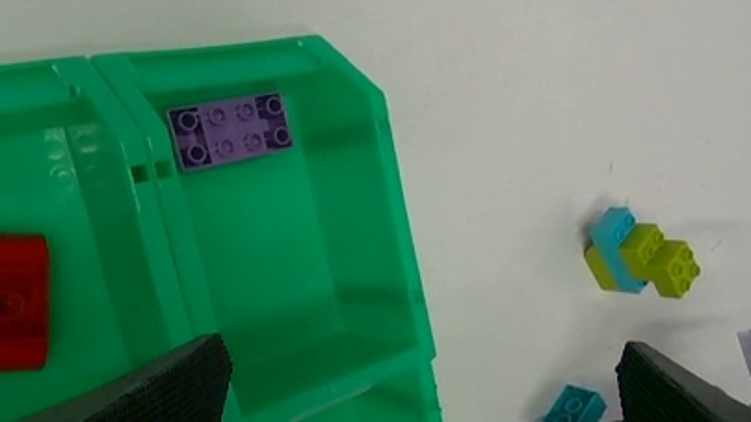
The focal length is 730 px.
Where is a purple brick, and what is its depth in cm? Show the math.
Location: (233, 129)
Endpoints: (225, 101), (235, 163)
Size in the image = √((235 - 225)² + (163 - 101)²) = 63 px
Actual size ≈ 3.2 cm
Depth = focal length · actual size / size in the image = 730 · 3.2 / 63 = 37.1 cm
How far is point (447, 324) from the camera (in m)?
0.50
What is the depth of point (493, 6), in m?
0.51
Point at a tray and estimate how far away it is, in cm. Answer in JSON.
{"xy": [424, 372], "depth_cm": 39.3}
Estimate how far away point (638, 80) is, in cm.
61.5
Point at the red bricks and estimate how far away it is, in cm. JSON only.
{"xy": [2, 300], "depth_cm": 31.1}
